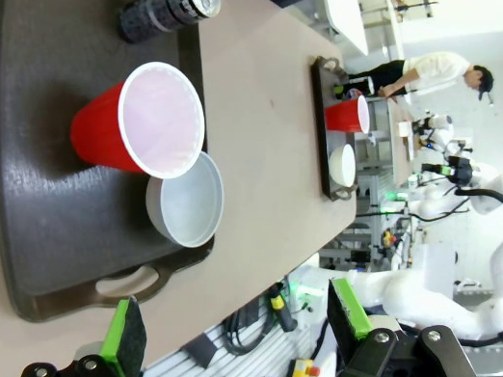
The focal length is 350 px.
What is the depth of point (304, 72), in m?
0.865
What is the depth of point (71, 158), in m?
0.350
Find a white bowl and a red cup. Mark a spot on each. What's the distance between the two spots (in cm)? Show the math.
White bowl: pixel (185, 203), depth ≈ 44.6 cm
Red cup: pixel (346, 117), depth ≈ 87.8 cm
Gap in the image plane ≈ 43.0 cm
Depth gap = 87.8 - 44.6 = 43.2 cm
Total distance = √(gap in the image plane² + depth gap²) = √(43.0² + 43.2²) = 61.0 cm
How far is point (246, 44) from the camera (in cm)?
63.9
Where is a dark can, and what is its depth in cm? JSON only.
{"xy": [190, 1], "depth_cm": 35.3}
